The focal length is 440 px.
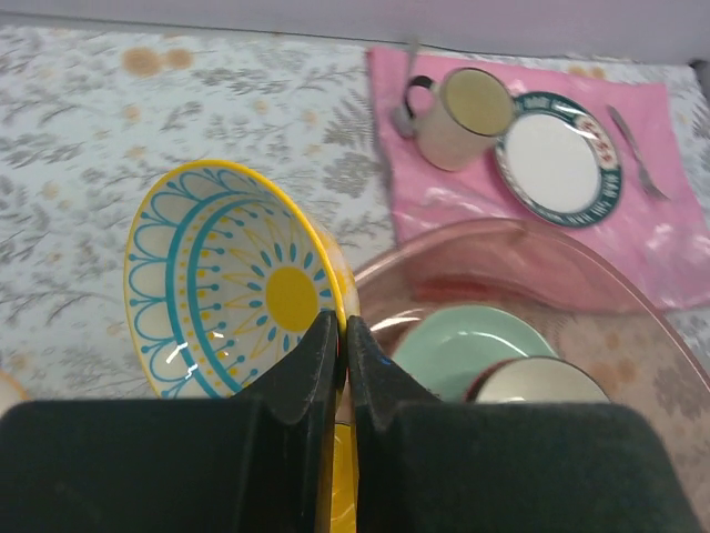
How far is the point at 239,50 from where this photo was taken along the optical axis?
515 millimetres

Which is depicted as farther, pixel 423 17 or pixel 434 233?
pixel 423 17

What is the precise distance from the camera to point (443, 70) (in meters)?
0.577

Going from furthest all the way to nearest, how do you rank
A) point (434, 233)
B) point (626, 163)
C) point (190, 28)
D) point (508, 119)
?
point (626, 163), point (190, 28), point (508, 119), point (434, 233)

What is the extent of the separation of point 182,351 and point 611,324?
0.538 meters

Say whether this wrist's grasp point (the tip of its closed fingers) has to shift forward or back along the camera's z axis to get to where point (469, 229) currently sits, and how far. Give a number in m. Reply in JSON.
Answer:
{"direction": "forward", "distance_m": 0.192}

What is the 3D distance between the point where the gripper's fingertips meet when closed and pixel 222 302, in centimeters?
8.3

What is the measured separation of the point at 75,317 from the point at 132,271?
0.258m

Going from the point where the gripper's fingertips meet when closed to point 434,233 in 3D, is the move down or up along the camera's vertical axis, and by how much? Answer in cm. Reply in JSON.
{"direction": "up", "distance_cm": 4.6}

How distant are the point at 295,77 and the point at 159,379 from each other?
436 mm

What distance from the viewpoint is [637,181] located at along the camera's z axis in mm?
620

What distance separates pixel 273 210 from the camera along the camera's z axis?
0.595 ft

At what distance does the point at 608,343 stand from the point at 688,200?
270mm

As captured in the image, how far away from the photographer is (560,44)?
2.125 ft

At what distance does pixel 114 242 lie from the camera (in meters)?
0.421

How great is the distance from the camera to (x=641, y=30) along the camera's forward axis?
650 mm

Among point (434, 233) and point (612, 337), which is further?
point (612, 337)

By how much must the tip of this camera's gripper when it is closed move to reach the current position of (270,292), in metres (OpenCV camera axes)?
(-0.034, -0.008, 0.055)

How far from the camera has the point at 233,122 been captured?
0.488 metres

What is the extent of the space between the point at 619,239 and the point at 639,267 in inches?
1.73

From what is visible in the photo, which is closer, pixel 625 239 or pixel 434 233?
pixel 434 233

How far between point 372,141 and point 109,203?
11.76 inches

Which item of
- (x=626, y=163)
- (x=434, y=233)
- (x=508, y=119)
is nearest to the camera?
(x=434, y=233)

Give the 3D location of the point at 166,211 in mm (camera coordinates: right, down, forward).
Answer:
(-75, -25, 181)

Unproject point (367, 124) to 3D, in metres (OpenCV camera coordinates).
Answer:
(0.026, -0.178, 0.533)

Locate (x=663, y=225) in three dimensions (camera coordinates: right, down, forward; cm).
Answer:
(44.9, -6.3, 60.7)

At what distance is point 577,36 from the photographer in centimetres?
63.7
